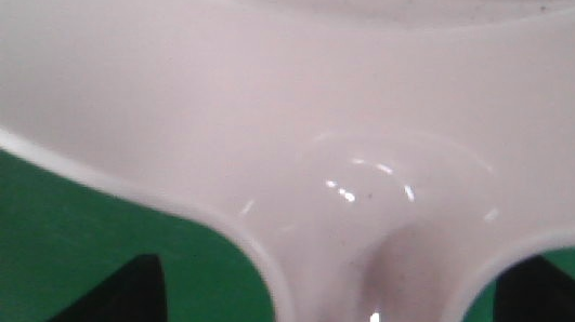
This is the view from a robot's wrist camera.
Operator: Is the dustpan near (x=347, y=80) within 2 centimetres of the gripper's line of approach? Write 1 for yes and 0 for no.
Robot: 0
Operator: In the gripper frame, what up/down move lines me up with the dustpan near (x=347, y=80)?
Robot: 43 millimetres up
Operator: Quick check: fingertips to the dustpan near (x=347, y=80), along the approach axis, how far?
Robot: 20 millimetres
